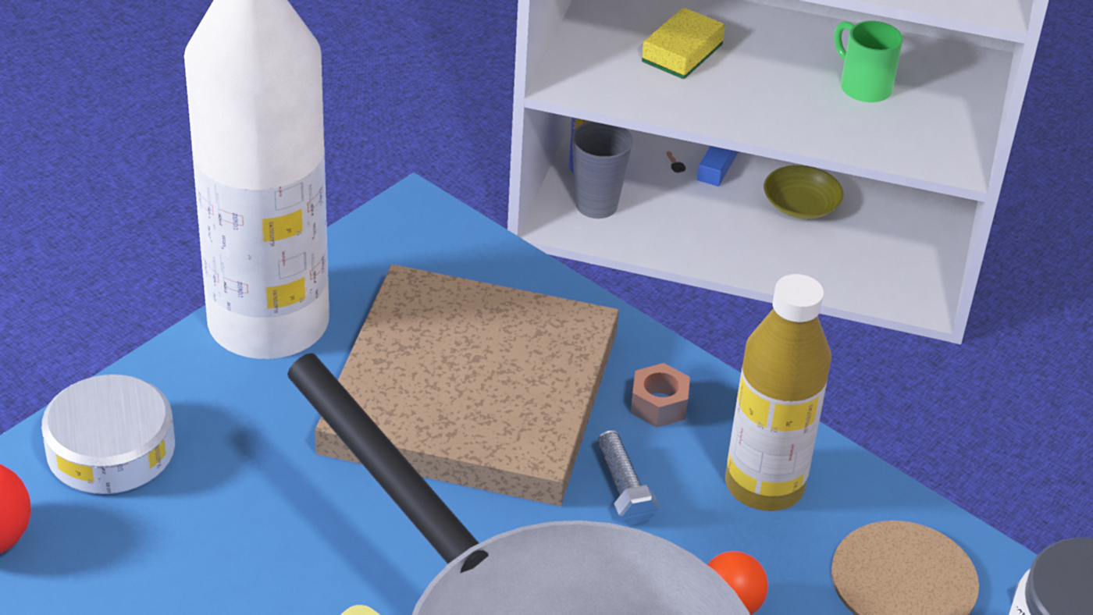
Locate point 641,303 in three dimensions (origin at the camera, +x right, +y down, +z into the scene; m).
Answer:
(0.124, -0.005, 2.666)

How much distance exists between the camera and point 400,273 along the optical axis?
1490 mm

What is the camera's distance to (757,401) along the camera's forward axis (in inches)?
51.54

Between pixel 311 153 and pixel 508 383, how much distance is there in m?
0.210

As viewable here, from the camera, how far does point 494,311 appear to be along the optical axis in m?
1.465

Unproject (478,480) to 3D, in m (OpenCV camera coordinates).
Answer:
(-0.045, 0.115, 1.364)

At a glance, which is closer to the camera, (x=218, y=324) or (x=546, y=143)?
(x=218, y=324)

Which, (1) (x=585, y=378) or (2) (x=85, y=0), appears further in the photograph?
(2) (x=85, y=0)

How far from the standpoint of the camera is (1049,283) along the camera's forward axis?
273.6 centimetres

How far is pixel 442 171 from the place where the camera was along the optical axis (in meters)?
2.850

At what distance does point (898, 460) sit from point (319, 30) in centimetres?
115.3

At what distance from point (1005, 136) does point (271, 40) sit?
1.332 metres

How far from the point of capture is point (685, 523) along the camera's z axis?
135.7cm

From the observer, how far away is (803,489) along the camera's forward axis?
1.375 meters

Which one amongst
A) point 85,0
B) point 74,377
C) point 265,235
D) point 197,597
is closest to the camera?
point 197,597

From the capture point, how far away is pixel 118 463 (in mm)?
1330

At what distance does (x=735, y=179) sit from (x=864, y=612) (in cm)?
158.8
